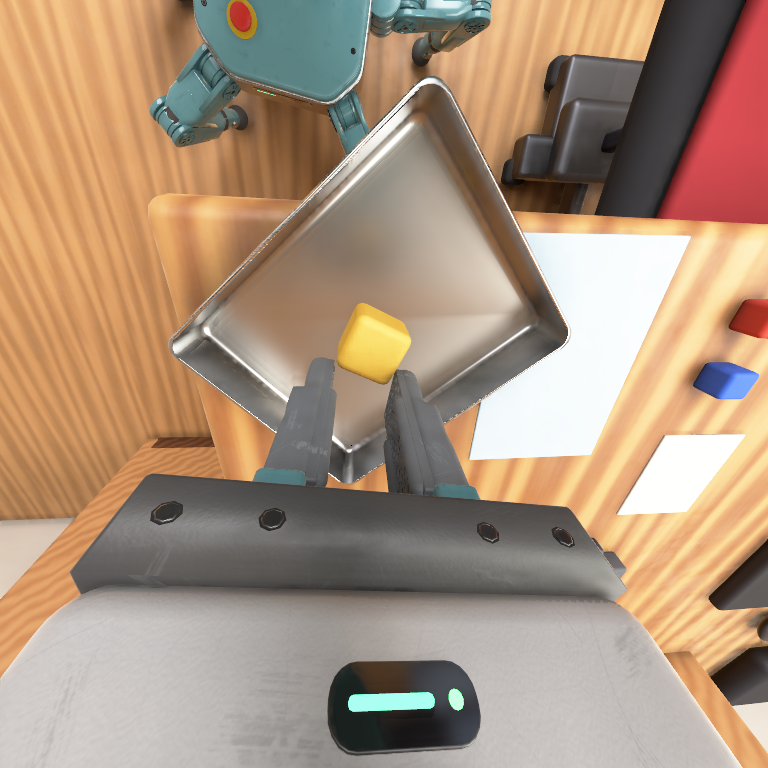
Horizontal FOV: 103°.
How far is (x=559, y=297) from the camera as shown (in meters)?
0.247

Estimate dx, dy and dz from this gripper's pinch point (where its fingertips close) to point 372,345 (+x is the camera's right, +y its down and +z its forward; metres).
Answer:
(0.007, -0.019, -0.017)

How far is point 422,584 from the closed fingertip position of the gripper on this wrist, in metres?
0.108

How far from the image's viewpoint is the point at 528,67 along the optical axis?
0.756 meters

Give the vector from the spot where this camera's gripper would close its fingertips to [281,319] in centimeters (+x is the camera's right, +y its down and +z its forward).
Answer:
(-6.8, -5.2, 8.4)

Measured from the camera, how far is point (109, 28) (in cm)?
67.0

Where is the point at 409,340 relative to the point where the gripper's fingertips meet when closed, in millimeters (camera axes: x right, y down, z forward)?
(23, -22, -15)

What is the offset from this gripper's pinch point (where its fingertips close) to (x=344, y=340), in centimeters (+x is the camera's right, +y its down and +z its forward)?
(-0.6, -2.2, -1.3)

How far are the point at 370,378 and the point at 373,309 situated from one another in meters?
0.034

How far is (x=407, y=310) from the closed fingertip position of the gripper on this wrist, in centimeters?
11.0

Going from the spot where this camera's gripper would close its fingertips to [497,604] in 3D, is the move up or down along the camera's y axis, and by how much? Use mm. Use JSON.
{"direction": "down", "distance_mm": 35}

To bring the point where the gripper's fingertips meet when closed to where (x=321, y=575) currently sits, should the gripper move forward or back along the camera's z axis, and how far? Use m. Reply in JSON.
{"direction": "back", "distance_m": 0.104}

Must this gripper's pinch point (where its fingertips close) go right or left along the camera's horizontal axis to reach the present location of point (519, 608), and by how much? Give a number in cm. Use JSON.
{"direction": "right", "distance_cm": 3.4}

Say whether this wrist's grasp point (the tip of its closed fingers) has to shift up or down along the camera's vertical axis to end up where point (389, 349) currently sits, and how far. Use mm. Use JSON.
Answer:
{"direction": "up", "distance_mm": 18}

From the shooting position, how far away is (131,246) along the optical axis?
0.874 metres

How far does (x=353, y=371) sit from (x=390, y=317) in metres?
0.034

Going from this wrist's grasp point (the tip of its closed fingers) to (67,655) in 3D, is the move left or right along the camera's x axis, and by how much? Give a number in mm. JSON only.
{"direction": "left", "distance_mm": 25}

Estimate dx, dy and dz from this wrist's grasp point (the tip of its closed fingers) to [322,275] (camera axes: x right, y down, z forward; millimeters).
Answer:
(-33, -82, 70)

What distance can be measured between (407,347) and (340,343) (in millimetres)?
34

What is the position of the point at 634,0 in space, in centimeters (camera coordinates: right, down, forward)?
(58.8, -90.0, 71.4)
